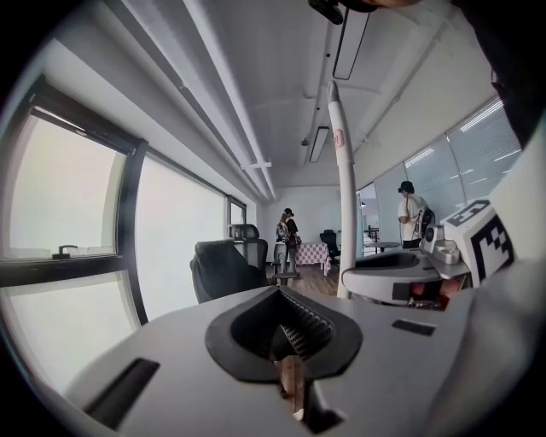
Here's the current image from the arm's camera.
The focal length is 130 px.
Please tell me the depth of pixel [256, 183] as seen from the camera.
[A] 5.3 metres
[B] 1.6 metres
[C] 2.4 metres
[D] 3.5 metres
[C] 2.4 metres

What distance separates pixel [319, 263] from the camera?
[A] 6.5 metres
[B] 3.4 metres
[B] 3.4 metres

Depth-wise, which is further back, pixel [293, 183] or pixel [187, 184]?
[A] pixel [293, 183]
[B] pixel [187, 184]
[A] pixel [293, 183]

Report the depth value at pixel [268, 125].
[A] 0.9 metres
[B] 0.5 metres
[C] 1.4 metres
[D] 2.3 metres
[D] 2.3 metres

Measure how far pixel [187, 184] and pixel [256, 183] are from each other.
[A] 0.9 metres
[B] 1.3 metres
[B] 1.3 metres

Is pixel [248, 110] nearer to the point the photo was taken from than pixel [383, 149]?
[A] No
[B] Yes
[B] Yes

